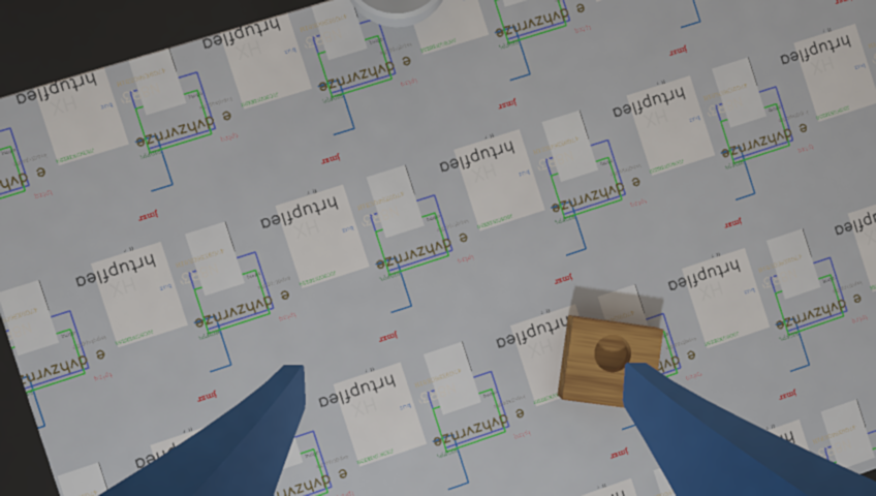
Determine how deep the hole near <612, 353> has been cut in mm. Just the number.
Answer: 10
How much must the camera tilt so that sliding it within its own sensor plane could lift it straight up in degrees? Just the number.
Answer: 87
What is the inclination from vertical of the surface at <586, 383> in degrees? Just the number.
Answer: 90
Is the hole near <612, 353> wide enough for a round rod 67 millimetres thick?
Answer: no
